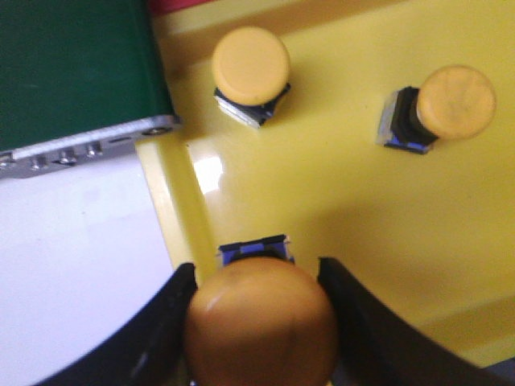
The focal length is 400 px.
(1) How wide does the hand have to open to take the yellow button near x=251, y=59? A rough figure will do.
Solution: 4 cm
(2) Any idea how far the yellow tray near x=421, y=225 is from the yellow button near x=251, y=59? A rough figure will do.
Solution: 16 cm
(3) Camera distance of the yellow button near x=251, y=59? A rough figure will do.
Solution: 19 cm
